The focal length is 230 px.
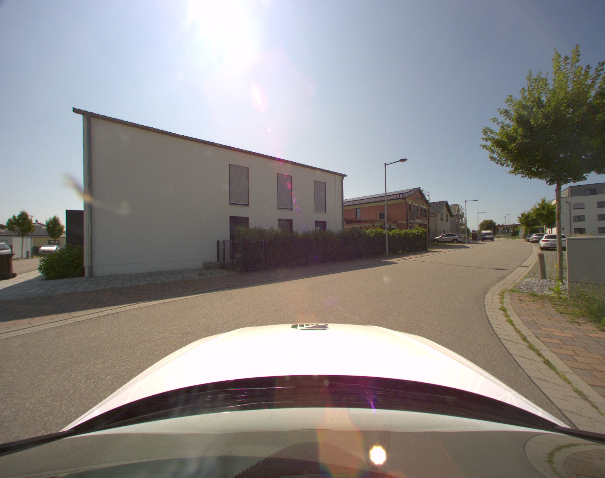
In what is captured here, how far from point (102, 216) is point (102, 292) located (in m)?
4.17

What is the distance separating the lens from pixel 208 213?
36.2ft

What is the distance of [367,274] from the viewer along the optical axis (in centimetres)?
873

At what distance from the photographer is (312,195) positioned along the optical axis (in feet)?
49.5

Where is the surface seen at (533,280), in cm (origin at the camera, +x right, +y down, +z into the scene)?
(675, 126, 673)

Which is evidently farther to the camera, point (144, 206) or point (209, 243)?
point (209, 243)

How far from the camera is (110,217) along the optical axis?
8.77 metres

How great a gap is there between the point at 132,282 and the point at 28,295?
7.03ft

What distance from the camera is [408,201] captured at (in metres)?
28.3

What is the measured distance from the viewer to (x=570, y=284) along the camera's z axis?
4.26 metres

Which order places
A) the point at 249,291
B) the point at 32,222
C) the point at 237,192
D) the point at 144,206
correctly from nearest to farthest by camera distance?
the point at 249,291 < the point at 144,206 < the point at 237,192 < the point at 32,222

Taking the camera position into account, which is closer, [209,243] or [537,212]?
[209,243]

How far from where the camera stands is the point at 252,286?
273 inches

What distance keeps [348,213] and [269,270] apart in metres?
25.2

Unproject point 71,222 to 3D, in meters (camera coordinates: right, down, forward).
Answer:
(-11.02, -0.69, 10.62)

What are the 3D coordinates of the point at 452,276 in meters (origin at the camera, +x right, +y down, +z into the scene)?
(5.32, 1.41, 8.26)

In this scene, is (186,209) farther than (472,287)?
Yes

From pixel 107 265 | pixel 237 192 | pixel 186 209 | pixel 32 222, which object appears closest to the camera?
pixel 107 265

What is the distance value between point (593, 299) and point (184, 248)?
40.6 feet

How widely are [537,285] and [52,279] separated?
1550 cm

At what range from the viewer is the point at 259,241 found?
9600 millimetres

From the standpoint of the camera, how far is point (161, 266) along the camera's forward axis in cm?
981

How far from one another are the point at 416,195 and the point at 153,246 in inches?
1199
